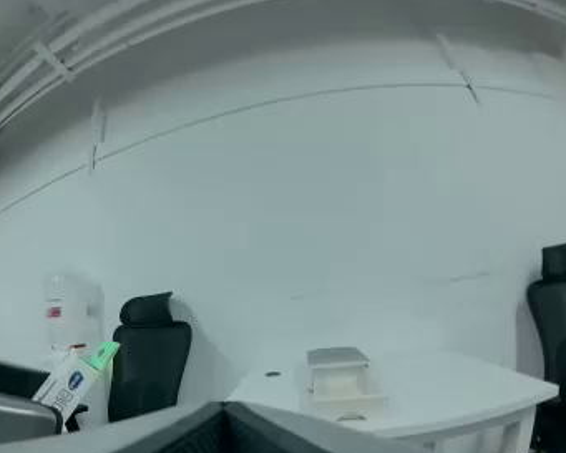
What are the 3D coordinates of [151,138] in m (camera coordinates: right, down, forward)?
(-0.792, -0.583, 1.427)

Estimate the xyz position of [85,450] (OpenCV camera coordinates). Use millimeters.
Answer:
(-54, 63, 39)

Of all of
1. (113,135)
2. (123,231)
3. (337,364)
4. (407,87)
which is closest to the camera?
(337,364)

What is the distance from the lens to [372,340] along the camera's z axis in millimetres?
1017

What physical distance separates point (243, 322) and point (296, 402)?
0.516 metres

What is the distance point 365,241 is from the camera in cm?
114.4

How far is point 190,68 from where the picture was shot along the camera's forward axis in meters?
1.587

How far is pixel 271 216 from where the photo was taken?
3.973 feet

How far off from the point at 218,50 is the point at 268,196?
122.5cm

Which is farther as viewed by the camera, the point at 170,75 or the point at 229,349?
the point at 170,75

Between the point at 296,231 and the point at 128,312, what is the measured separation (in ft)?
3.015

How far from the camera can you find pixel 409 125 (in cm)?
130.1

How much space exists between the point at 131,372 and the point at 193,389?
31.6cm

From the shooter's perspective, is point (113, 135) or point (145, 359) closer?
point (145, 359)

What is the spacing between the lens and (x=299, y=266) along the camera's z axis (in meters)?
1.135

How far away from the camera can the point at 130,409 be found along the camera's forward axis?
2.622ft

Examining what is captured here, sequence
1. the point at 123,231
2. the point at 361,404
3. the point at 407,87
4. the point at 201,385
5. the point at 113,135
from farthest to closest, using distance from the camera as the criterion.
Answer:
the point at 113,135 → the point at 407,87 → the point at 123,231 → the point at 201,385 → the point at 361,404

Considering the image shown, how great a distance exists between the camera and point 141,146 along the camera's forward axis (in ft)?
4.654

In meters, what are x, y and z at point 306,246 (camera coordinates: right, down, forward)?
(0.107, 0.089, 1.159)

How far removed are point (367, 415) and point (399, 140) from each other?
123.6cm

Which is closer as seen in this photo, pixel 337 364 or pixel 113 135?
pixel 337 364

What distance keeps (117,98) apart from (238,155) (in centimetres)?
121.2

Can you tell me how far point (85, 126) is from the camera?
5.124ft
